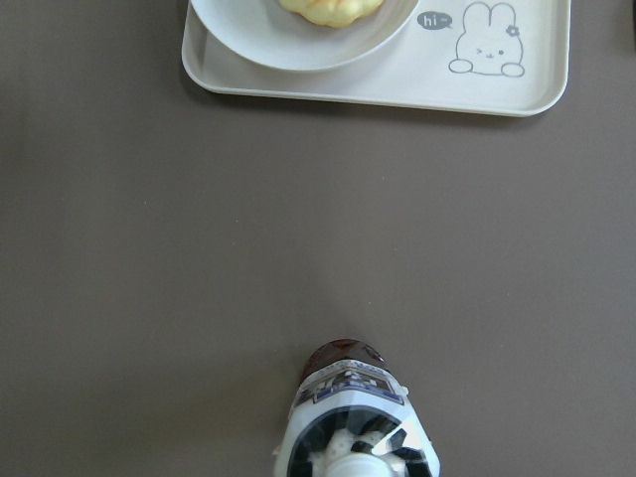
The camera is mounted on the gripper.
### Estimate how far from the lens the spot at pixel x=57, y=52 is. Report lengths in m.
roughly 0.401 m

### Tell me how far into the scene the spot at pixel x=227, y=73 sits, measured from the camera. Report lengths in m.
roughly 0.386 m

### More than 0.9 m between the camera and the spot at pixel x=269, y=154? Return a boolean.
false

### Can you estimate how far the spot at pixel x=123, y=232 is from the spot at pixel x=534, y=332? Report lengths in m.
roughly 0.334 m

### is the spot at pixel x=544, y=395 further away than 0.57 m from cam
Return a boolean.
false

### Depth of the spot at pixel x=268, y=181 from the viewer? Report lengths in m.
roughly 0.376 m

